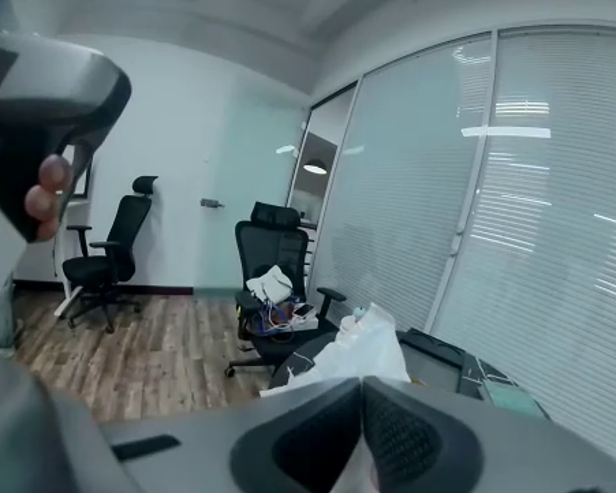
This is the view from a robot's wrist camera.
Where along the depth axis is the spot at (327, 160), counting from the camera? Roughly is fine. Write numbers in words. Two hundred thirty-seven centimetres.
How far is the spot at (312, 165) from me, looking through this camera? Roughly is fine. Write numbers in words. Two hundred forty centimetres.
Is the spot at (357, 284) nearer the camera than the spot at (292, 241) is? Yep.
